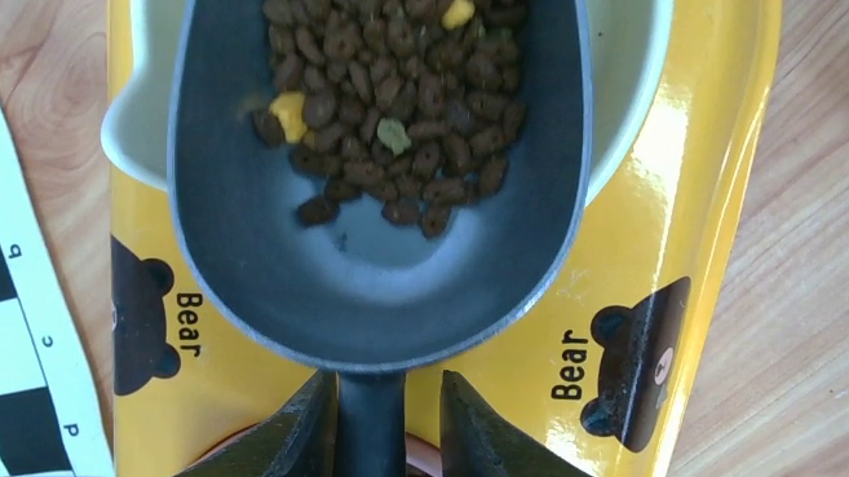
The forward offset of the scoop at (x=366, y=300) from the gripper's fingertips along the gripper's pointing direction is 0.010 m.
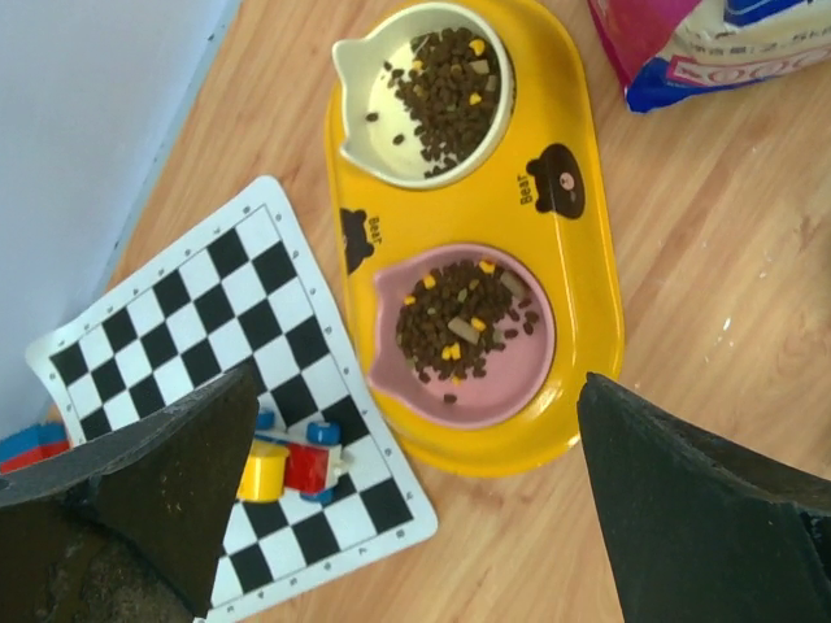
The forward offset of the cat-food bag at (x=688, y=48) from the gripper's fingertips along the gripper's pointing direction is 0.207 m.
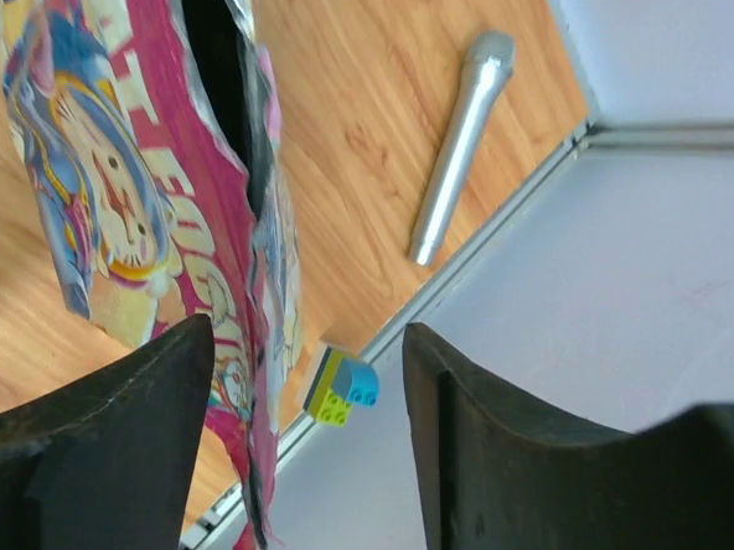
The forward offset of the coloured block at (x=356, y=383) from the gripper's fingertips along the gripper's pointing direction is 0.133 m.
